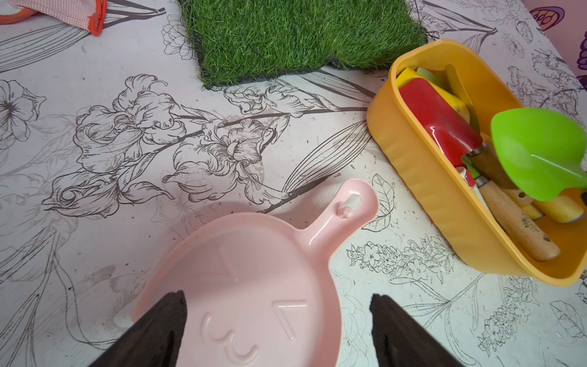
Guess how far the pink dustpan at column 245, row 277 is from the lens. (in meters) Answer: Approx. 0.189 m.
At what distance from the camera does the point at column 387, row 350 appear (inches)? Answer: Approx. 3.5 in.
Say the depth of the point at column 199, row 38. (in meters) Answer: Approx. 0.234 m.
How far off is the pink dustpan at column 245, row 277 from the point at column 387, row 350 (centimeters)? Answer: Approx. 12.5 cm.
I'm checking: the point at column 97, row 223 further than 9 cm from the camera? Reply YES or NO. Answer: YES.
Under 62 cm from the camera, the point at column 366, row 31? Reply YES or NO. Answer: YES.
